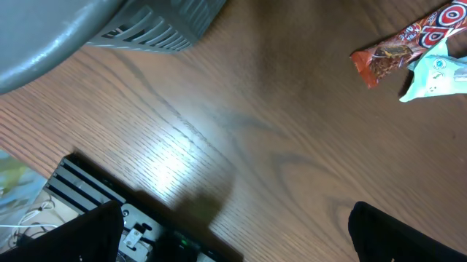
Input: How far forward of the tool tip is the red-brown wrapper at <381, 58>, along the tool axis?
a) 51 centimetres
b) 25 centimetres
Output: b)
Input: how far up or down should you move the gripper, in its own frame, to line up on the grey basket at <156, 25>?
a) 7 centimetres up
b) 7 centimetres down
Output: a)
Input: Is the grey basket at <156, 25> still farther away than 12 centimetres along the line the tool tip is pointing?
a) Yes
b) No
Output: b)
Input: Relative to the gripper's current aim, how far over and up or down is the red-brown wrapper at <381, 58>?
a) 19 centimetres to the right / 2 centimetres down
b) 19 centimetres to the left / 2 centimetres down
c) 19 centimetres to the right / 2 centimetres up
d) 19 centimetres to the left / 2 centimetres up
Output: c)
Input: From the jaws, how far left or right is the grey basket at <156, 25>?
a) 5 centimetres to the right
b) 5 centimetres to the left
Output: b)
